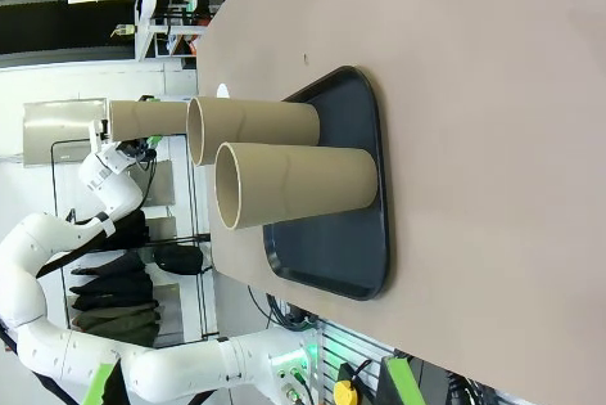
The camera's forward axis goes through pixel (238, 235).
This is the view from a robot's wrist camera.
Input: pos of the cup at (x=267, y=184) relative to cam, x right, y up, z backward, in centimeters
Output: (2.6, 5.0, -42.8)
